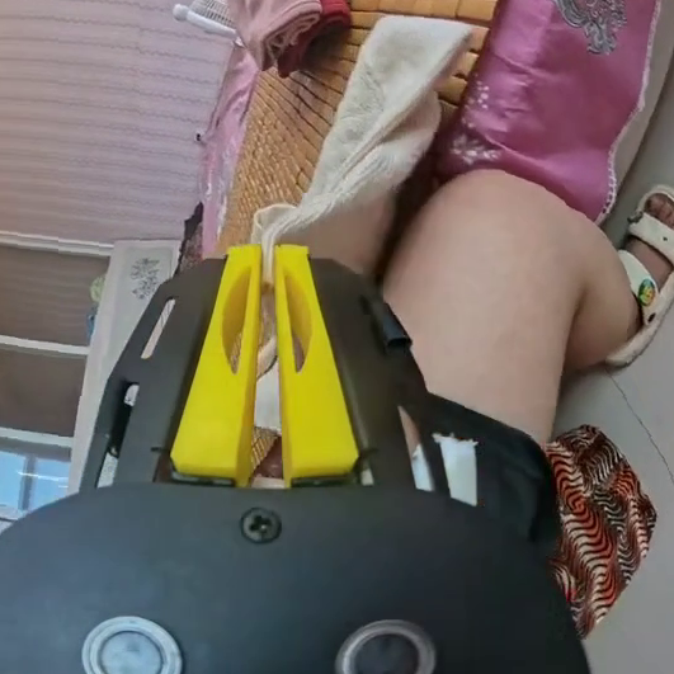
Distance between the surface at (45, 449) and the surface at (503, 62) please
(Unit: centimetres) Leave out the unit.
195.8
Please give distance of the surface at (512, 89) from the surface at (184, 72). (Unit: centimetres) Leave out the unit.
199.6
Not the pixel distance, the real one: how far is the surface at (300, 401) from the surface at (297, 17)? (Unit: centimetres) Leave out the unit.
44.7
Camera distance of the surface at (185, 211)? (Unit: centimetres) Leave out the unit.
213.7
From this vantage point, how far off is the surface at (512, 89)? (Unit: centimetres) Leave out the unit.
21.4
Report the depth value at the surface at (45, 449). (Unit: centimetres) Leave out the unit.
127.9
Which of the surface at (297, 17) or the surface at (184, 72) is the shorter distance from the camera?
surface at (297, 17)
